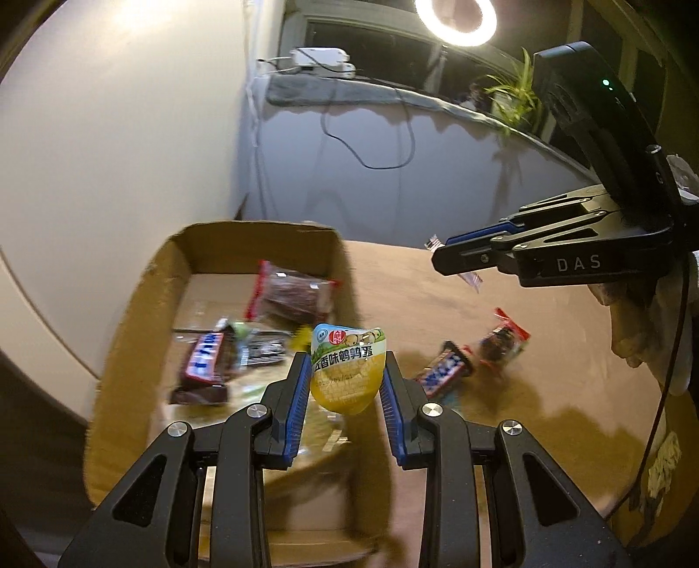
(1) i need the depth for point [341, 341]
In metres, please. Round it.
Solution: ~0.12 m
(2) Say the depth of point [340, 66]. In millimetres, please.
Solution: ~476 mm
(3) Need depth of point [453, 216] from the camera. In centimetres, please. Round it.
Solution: ~78 cm
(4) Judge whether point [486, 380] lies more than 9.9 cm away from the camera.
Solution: yep
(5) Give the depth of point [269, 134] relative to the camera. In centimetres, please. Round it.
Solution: ~57 cm
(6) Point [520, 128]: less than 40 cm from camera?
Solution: nope
